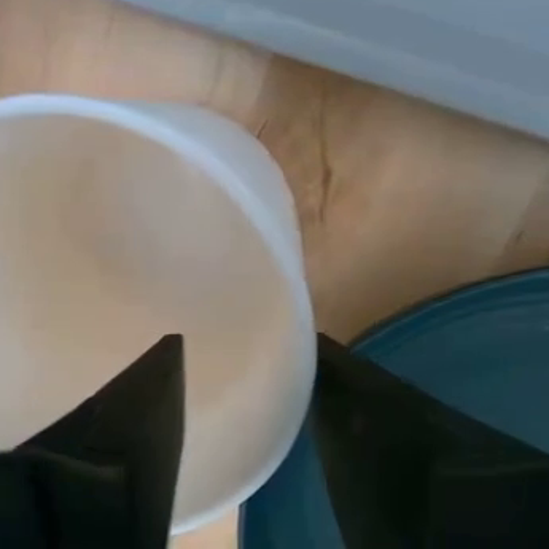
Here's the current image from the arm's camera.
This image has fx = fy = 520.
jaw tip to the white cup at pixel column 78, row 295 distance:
6 cm
